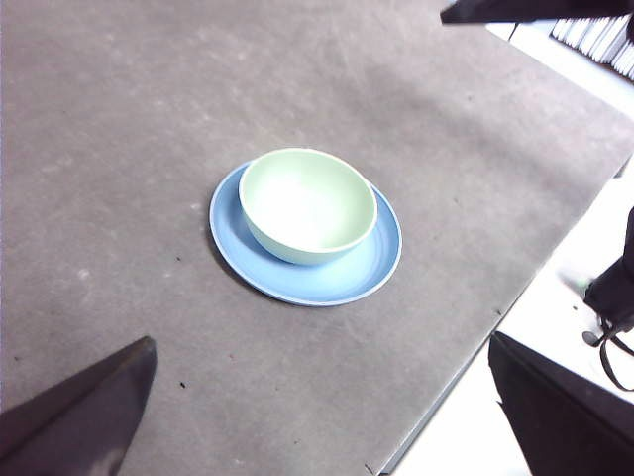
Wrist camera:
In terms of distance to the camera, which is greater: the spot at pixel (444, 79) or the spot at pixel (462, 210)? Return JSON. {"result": "spot at pixel (444, 79)"}
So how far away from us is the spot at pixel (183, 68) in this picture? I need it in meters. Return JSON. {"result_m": 0.621}
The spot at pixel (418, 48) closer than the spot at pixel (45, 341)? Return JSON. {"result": false}
